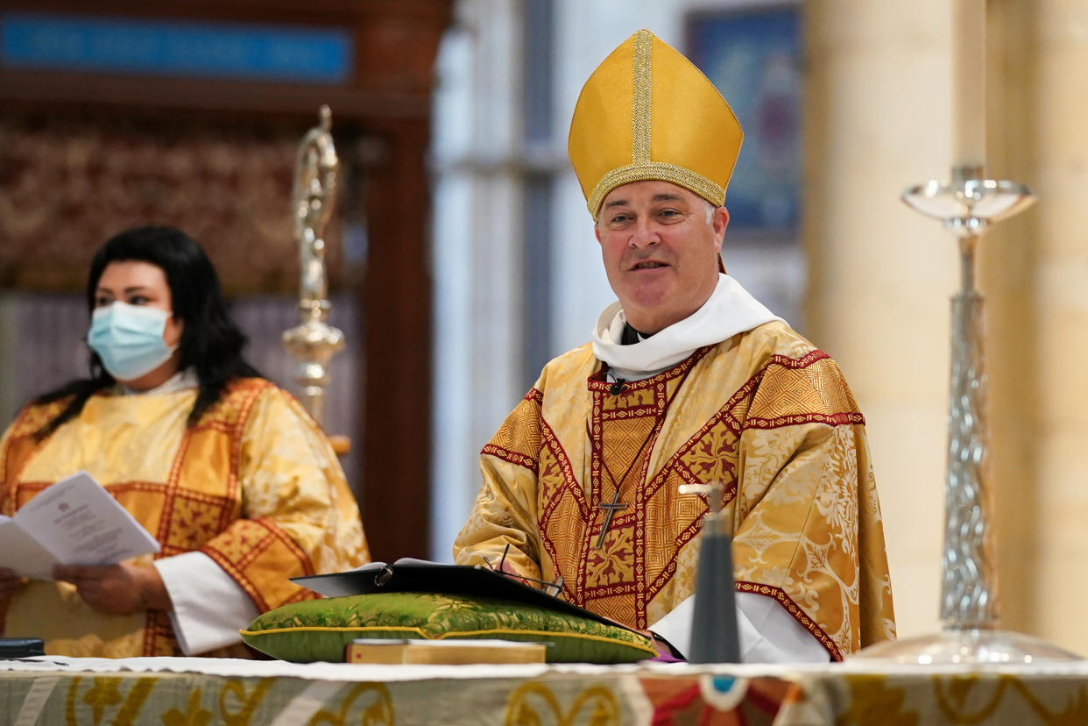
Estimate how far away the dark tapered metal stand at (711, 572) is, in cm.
423.0
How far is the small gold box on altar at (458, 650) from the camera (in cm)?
430.5
